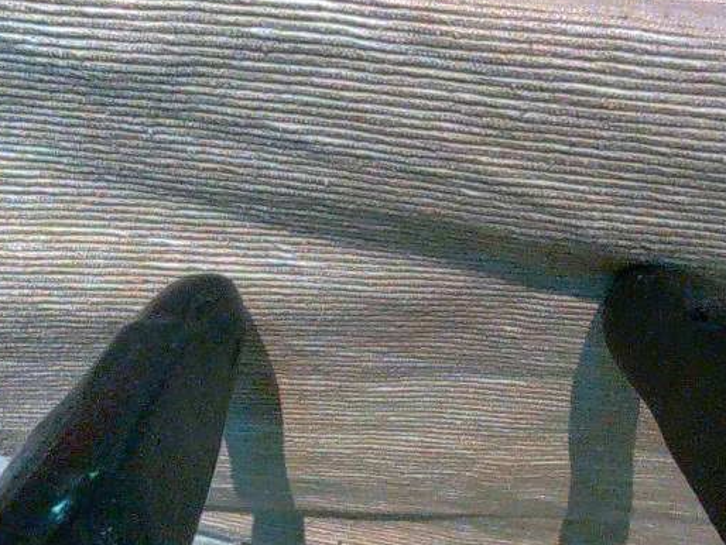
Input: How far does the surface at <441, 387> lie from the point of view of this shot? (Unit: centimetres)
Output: 11.1 centimetres.
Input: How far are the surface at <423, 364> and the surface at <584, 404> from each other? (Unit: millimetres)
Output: 33 millimetres.
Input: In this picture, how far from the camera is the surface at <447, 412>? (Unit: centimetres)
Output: 11.5 centimetres.
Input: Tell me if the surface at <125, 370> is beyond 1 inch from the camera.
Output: Yes.
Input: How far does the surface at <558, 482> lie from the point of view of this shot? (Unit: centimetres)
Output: 12.2 centimetres.
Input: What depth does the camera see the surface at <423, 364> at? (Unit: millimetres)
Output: 109 millimetres.
